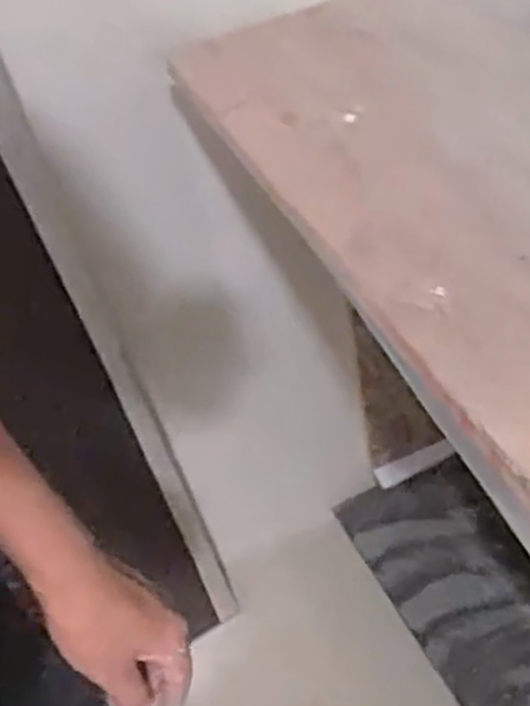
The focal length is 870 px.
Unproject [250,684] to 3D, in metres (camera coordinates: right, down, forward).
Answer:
(-0.024, 0.502, 1.277)

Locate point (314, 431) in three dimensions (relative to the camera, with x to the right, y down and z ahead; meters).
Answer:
(0.078, 0.124, 1.340)

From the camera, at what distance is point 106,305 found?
1133mm

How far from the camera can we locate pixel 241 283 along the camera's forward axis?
1084 millimetres

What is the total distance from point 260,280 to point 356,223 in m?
0.515

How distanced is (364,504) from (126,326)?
47.6cm

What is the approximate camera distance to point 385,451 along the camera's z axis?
134.6 centimetres

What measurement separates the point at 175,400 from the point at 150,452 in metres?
0.149

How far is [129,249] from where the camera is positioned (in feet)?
3.586

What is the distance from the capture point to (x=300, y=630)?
1305mm

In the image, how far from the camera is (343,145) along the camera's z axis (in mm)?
633

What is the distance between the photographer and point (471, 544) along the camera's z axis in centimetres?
123.8

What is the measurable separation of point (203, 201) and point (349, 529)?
0.581 metres

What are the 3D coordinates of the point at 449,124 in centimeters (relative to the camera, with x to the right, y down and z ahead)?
(13.3, -16.0, 63.1)

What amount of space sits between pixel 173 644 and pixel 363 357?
752mm

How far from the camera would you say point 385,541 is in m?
1.313

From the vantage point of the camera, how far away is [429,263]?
0.533 m

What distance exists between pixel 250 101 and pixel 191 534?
63.8cm
